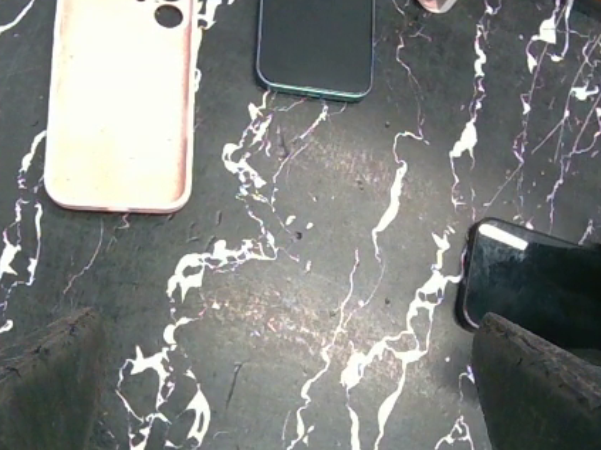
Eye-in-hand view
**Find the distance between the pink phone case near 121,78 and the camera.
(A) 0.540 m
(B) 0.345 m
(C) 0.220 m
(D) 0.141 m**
B

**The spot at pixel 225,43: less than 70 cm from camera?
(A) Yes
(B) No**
A

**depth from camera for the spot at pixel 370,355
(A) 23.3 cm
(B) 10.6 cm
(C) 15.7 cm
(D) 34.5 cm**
D

